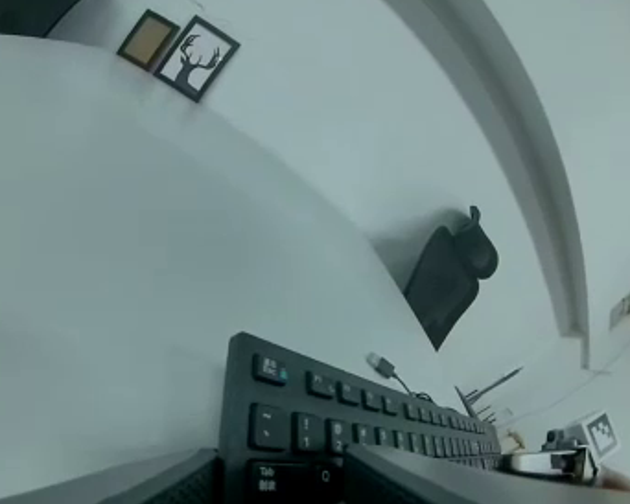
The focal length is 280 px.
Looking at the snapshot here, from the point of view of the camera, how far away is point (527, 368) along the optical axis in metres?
1.617

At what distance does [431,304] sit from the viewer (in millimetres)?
960

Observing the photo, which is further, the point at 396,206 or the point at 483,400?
the point at 483,400

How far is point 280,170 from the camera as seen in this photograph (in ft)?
2.286

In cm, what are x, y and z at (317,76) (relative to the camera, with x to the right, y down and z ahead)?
(1.5, -48.3, 73.9)

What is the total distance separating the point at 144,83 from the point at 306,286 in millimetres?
550

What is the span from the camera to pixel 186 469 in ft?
0.183

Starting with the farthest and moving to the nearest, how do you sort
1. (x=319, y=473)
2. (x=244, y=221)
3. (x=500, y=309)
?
(x=500, y=309) → (x=244, y=221) → (x=319, y=473)

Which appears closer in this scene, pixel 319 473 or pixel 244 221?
pixel 319 473

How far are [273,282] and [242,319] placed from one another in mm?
70

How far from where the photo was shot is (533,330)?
55.58 inches

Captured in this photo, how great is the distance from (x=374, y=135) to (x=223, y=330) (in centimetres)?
82.6

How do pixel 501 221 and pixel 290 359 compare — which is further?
pixel 501 221

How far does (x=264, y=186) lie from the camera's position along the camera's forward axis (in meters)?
0.455

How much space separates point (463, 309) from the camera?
3.521 feet

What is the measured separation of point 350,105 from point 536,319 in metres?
1.501

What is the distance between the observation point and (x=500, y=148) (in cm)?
89.5

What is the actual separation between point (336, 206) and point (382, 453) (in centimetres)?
85.5

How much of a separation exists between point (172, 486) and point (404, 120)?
95.0 cm

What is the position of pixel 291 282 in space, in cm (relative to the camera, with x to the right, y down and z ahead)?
(-2.1, 2.7, 25.5)

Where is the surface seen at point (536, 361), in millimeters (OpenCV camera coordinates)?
(1586, 669, 1599)

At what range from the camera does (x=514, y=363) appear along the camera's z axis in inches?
60.97

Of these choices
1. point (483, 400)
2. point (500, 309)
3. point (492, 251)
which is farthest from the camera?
point (483, 400)
